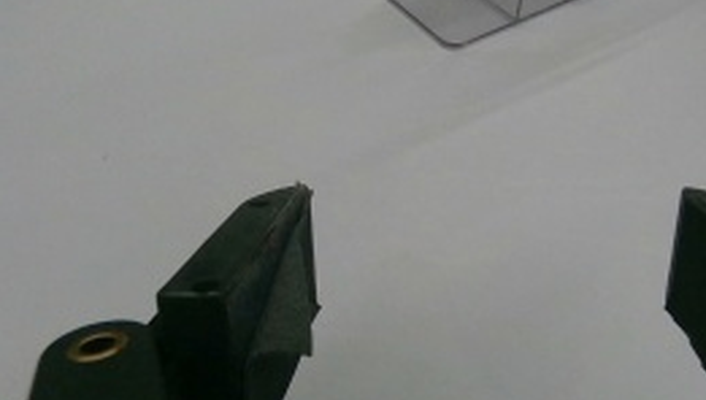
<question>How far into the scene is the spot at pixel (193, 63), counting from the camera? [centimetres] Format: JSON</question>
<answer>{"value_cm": 27.7}</answer>
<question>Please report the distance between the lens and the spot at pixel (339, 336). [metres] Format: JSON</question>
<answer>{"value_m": 0.188}</answer>
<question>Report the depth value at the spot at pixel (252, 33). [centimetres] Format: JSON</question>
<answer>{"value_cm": 29.1}</answer>
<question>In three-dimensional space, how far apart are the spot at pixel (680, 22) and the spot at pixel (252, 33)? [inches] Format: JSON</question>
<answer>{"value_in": 8.8}</answer>
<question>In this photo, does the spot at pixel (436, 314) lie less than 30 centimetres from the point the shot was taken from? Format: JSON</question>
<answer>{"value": true}</answer>
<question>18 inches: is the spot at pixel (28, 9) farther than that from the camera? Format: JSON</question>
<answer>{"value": false}</answer>
